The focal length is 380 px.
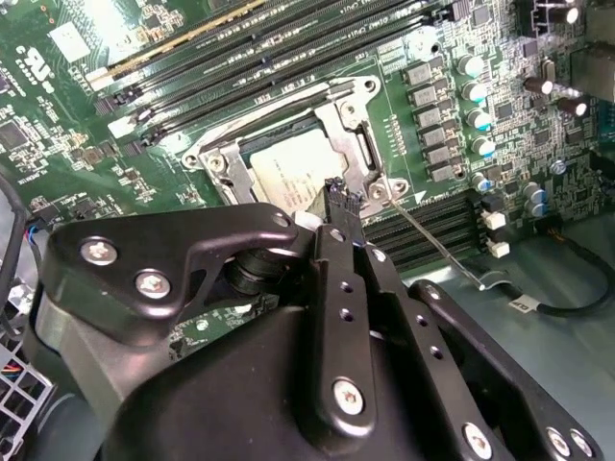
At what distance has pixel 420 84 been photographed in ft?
0.575

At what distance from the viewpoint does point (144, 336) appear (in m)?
0.068

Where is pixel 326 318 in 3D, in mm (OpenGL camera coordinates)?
(4, -19, -81)

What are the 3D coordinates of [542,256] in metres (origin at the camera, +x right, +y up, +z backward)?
(0.133, -0.017, -0.213)

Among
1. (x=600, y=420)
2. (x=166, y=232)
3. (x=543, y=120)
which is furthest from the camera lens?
(x=543, y=120)

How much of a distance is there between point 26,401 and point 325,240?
0.233 meters

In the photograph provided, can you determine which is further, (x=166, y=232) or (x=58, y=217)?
(x=58, y=217)

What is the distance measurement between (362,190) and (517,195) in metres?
0.089

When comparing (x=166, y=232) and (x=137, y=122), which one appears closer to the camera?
(x=166, y=232)

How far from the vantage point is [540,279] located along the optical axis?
203mm

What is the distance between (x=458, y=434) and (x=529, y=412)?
0.104ft

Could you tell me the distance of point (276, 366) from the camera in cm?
7.2

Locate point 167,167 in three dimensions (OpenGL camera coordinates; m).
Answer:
(-0.071, 0.031, -0.194)

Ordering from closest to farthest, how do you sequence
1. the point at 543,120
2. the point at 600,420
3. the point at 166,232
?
the point at 166,232 → the point at 600,420 → the point at 543,120

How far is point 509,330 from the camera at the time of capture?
0.188m

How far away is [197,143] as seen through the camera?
187 millimetres

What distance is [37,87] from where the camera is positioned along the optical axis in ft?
0.563

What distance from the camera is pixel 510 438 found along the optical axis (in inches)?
3.40

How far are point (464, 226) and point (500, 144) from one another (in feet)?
0.155

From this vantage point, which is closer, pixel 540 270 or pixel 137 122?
pixel 137 122

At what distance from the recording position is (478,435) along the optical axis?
0.223ft

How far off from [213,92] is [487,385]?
15.6 centimetres

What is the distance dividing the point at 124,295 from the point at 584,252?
0.218 metres
